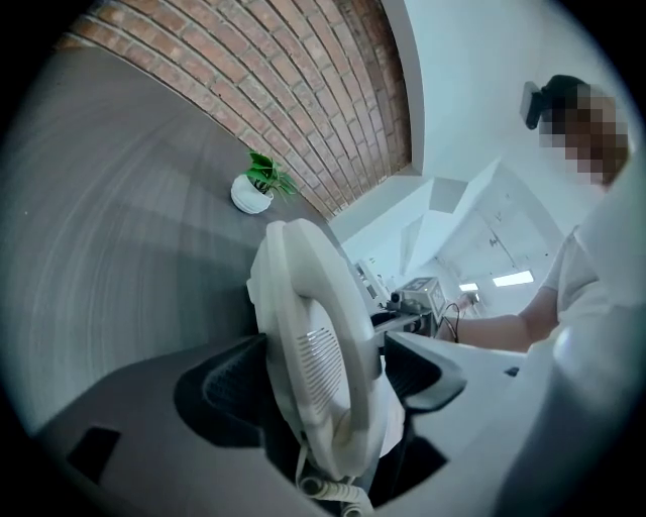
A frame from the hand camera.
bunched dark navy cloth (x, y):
bunched dark navy cloth not visible
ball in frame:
nope
